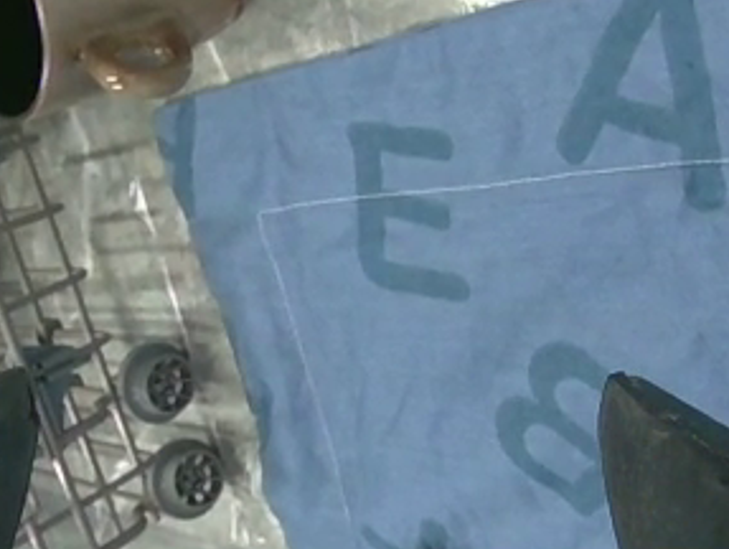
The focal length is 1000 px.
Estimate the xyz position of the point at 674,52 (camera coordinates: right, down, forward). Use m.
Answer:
(0.075, -0.054, 0.243)

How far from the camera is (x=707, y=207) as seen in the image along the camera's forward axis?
9.77 inches

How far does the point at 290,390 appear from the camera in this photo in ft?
1.279

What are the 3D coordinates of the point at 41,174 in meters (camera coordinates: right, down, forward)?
(-0.157, -0.049, 0.483)

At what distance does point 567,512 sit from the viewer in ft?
1.038

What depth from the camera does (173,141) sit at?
389mm

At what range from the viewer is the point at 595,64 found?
0.259 m

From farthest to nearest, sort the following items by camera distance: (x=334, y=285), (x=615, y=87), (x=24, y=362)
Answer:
1. (x=24, y=362)
2. (x=334, y=285)
3. (x=615, y=87)

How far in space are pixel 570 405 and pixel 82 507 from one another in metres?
0.211

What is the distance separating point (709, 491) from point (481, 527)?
0.250 metres

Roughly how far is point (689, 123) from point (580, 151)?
33 mm

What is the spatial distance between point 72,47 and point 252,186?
0.099 meters

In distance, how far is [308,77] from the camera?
1.085ft

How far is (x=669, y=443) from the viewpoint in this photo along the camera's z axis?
11.8cm

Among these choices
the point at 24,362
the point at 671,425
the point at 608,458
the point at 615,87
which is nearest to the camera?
the point at 671,425

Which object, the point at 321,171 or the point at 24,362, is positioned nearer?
the point at 321,171

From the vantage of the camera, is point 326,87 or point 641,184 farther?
point 326,87

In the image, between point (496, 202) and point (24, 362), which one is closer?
point (496, 202)

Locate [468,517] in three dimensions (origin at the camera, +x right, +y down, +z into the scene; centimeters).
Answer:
(3.6, 8.4, 34.7)

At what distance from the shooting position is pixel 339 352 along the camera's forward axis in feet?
1.205

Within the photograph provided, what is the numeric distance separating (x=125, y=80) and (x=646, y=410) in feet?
0.645

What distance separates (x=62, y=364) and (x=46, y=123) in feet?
0.415

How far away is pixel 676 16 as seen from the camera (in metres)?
0.240
